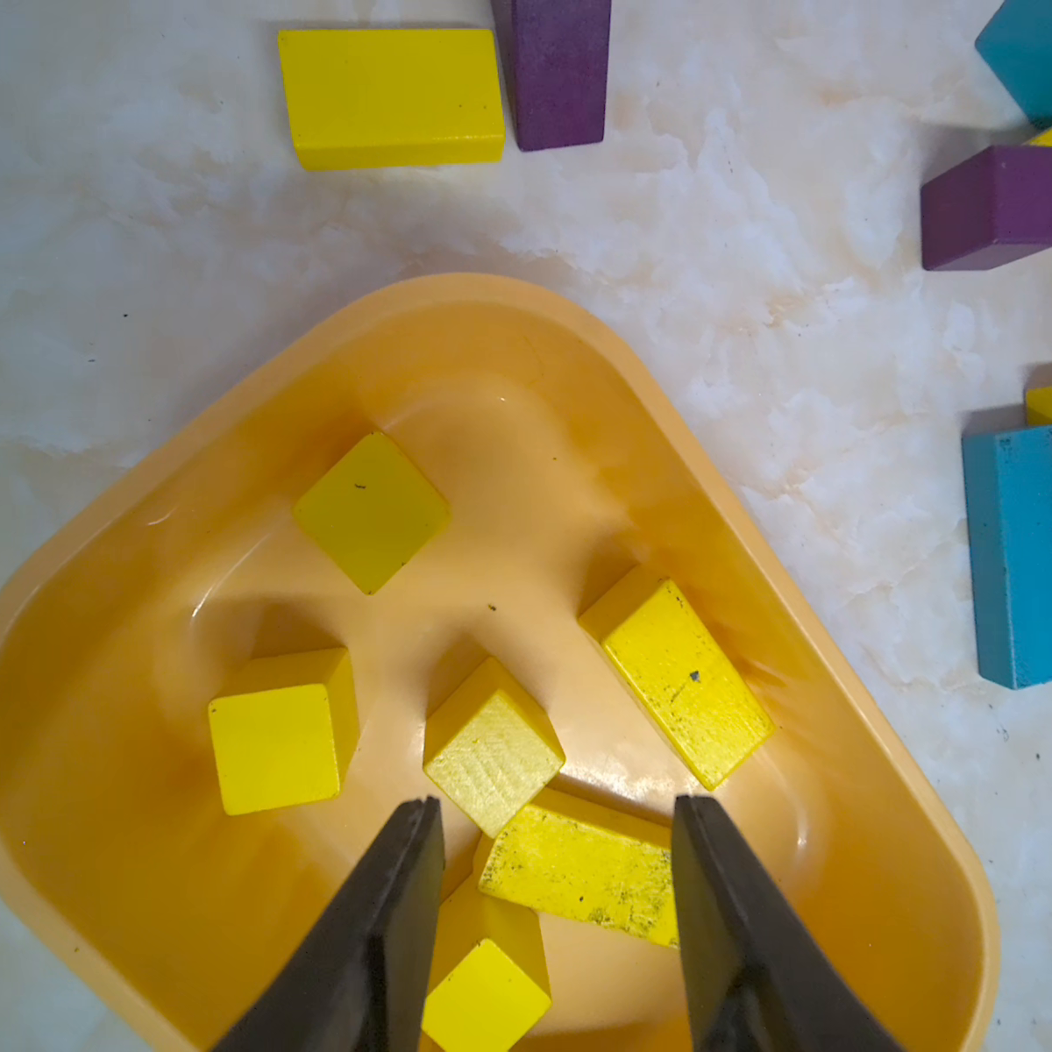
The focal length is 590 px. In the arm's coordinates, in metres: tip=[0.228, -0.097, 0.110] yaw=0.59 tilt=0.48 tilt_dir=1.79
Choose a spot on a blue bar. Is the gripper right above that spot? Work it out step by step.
Blue bar: pixel (1014, 462)
Spot straight below the gripper: (504, 687)
Error right in the picture: about 0.187 m
Error up in the picture: about 0.060 m
Picture right, in the arm's axes = (cos(yaw), sin(yaw)) = (cos(0.59), sin(0.59)) = (0.831, 0.556)
Picture up, in the arm's axes = (-sin(yaw), cos(yaw)) = (-0.556, 0.831)
Move = error right * picture right + error up * picture up = 0.187 * (0.831, 0.556) + 0.060 * (-0.556, 0.831) = (0.122, 0.154) m
New position = tip + move = (0.228, -0.097) + (0.122, 0.154) = (0.350, 0.057) m
Distance to move = sqrt(0.122^2 + 0.154^2) = 0.196 m
Lined up (within 0.02 m)? 0.196 >= 0.02, so no
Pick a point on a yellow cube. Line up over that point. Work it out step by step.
Yellow cube: pixel (284, 714)
Spot straight below the gripper: (504, 687)
Error right in the picture: about -0.058 m
Error up in the picture: about -0.002 m
Picture right, in the arm's axes = (cos(yaw), sin(yaw)) = (cos(0.59), sin(0.59)) = (0.831, 0.556)
Picture up, in the arm's axes = (-sin(yaw), cos(yaw)) = (-0.556, 0.831)
Move = error right * picture right + error up * picture up = -0.058 * (0.831, 0.556) + (-0.002) * (-0.556, 0.831) = (-0.047, -0.034) m
New position = tip + move = (0.228, -0.097) + (-0.047, -0.034) = (0.181, -0.131) m
Distance to move = sqrt((-0.047)^2 + (-0.034)^2) = 0.058 m
Already lined up (within 0.02 m)? 0.058 >= 0.02, so no
